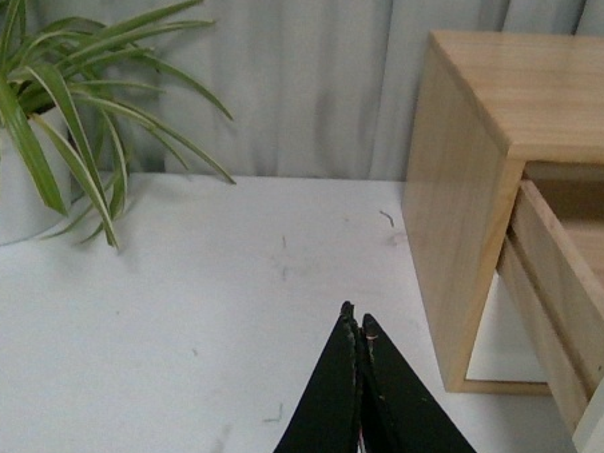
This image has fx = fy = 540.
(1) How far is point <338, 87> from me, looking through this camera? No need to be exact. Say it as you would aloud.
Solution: Sixty centimetres.
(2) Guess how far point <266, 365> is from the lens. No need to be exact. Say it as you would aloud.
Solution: Forty-three centimetres.
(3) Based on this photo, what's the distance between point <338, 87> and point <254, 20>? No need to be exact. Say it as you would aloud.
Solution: Twelve centimetres.
